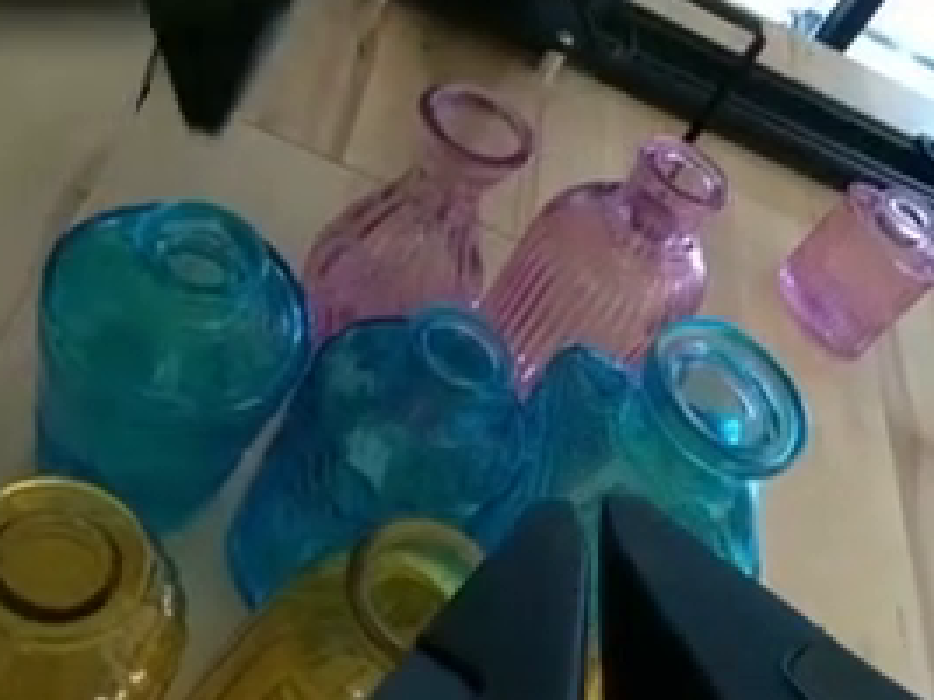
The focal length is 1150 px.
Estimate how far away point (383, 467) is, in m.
0.288
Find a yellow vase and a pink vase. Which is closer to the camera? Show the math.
Yellow vase: pixel (33, 614), depth ≈ 21.4 cm
Pink vase: pixel (393, 264), depth ≈ 36.6 cm
Comparison: 21.4 < 36.6
Closer: yellow vase
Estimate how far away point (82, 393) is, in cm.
27.8
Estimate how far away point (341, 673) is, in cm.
23.1
